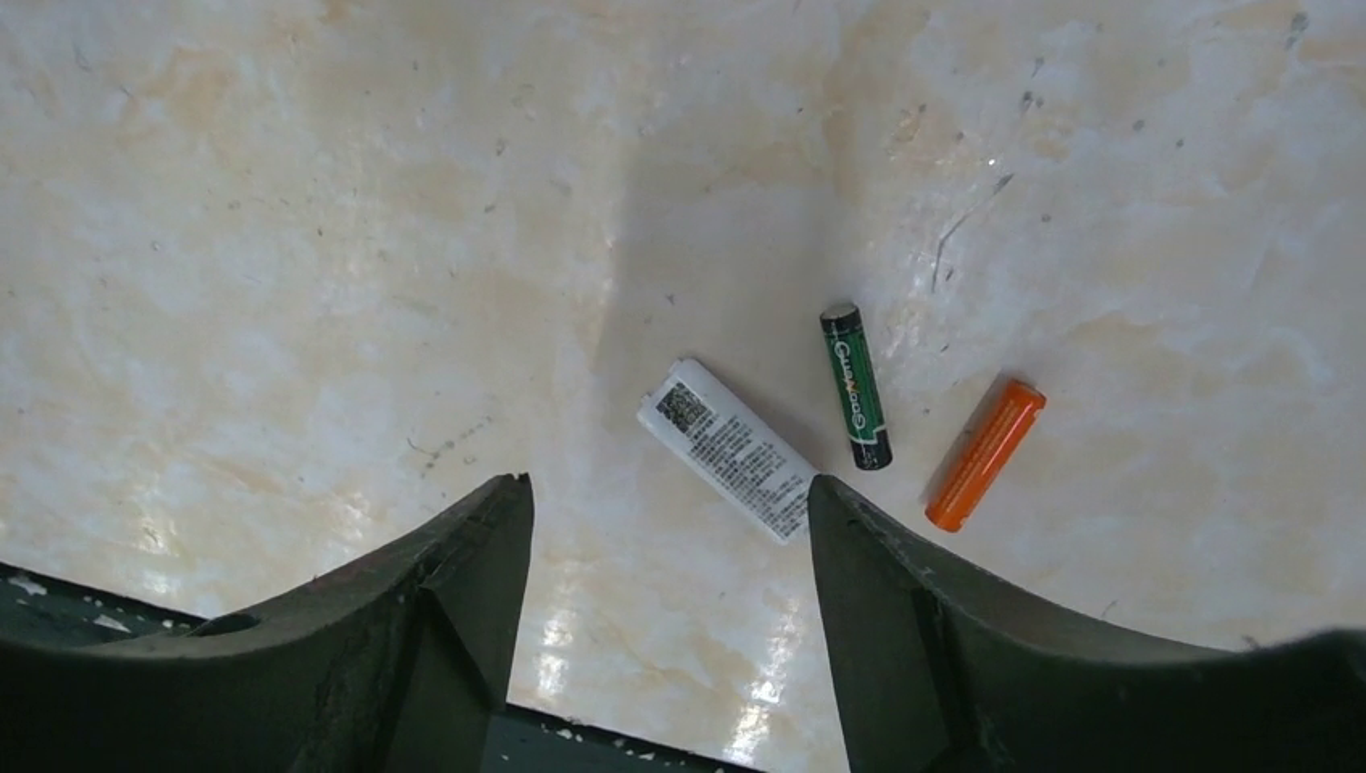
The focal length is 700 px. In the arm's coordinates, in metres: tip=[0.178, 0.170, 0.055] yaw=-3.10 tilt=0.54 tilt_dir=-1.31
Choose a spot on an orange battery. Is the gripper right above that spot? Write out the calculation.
Orange battery: pixel (985, 456)
Where the gripper would land: (687, 412)
Offset right in the picture ≈ 0.077 m
Offset up in the picture ≈ -0.005 m
Picture right, in the arm's axes = (cos(yaw), sin(yaw)) = (cos(-3.10), sin(-3.10)) = (-0.999, -0.042)
Picture up, in the arm's axes = (-sin(yaw), cos(yaw)) = (0.042, -0.999)
Move = offset right × picture right + offset up × picture up = 0.077 × (-0.999, -0.042) + (-0.005) × (0.042, -0.999) = (-0.077, 0.002) m
Target = tip + move = (0.178, 0.170) + (-0.077, 0.002) = (0.101, 0.172) m
Length of the move = √((-0.077)² + 0.002²) = 0.077 m
Lined up (within 0.02 m)? 0.077 ≥ 0.02, so no
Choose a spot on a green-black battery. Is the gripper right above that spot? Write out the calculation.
Green-black battery: pixel (854, 387)
Where the gripper would land: (687, 412)
Offset right in the picture ≈ 0.043 m
Offset up in the picture ≈ 0.012 m
Picture right, in the arm's axes = (cos(yaw), sin(yaw)) = (cos(-3.10), sin(-3.10)) = (-0.999, -0.042)
Picture up, in the arm's axes = (-sin(yaw), cos(yaw)) = (0.042, -0.999)
Move = offset right × picture right + offset up × picture up = 0.043 × (-0.999, -0.042) + 0.012 × (0.042, -0.999) = (-0.042, -0.014) m
Target = tip + move = (0.178, 0.170) + (-0.042, -0.014) = (0.136, 0.156) m
Length of the move = √((-0.042)² + (-0.014)²) = 0.044 m
Lined up (within 0.02 m)? 0.044 ≥ 0.02, so no
